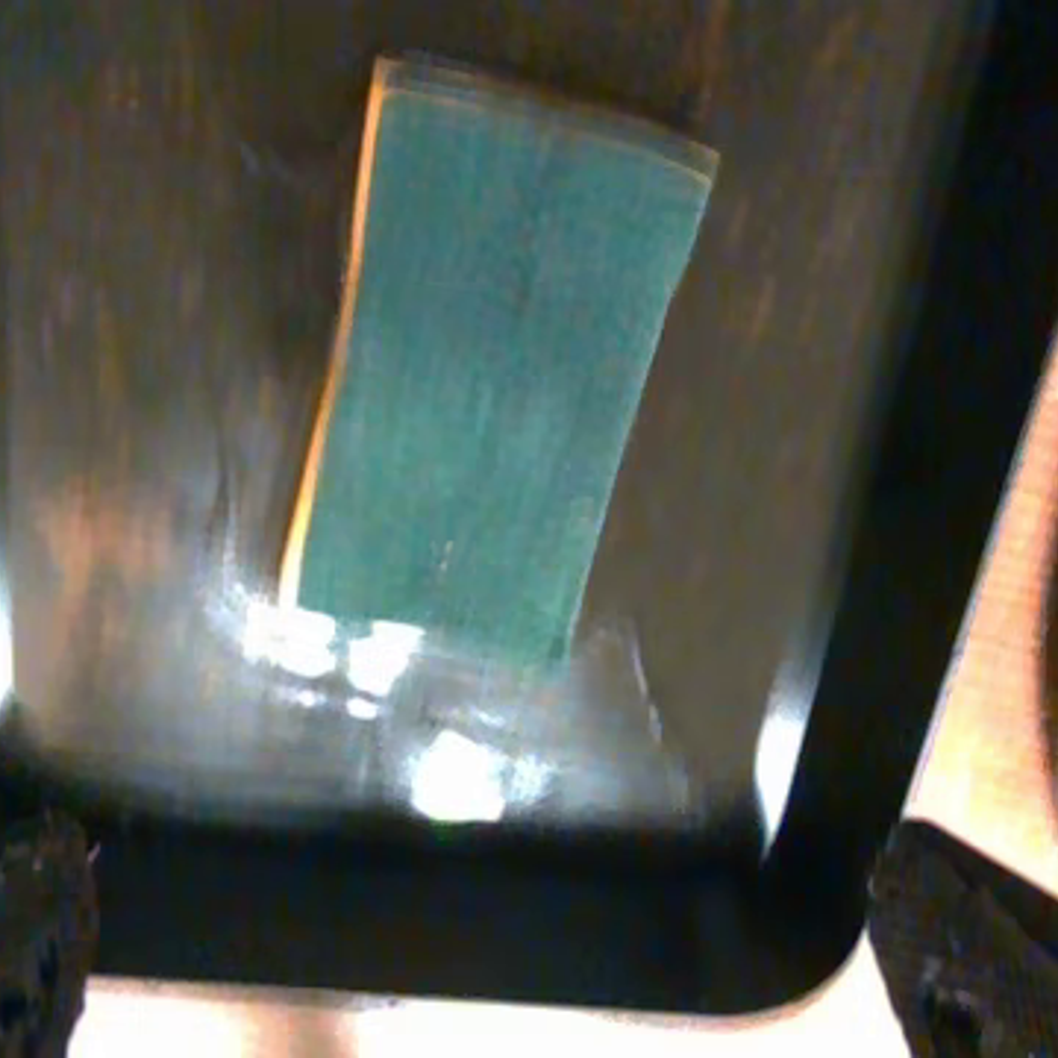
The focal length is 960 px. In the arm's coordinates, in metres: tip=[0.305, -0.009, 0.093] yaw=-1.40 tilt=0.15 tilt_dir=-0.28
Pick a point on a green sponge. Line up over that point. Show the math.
Green sponge: at (506, 354)
Where the gripper would land: (452, 590)
Gap right in the picture ≈ 0.009 m
Gap up in the picture ≈ 0.041 m
Picture right, in the arm's axes = (cos(yaw), sin(yaw)) = (cos(-1.40), sin(-1.40)) = (0.170, -0.985)
Picture up, in the arm's axes = (-sin(yaw), cos(yaw)) = (0.985, 0.170)
Move = gap right · picture right + gap up · picture up = 0.009 · (0.170, -0.985) + 0.041 · (0.985, 0.170) = (0.042, -0.002) m
Target = tip + move = (0.305, -0.009) + (0.042, -0.002) = (0.347, -0.011) m
Distance to move = √(0.042² + (-0.002)²) = 0.042 m
Lined up before the move (within 0.02 m)? 0.042 ≥ 0.02, so no
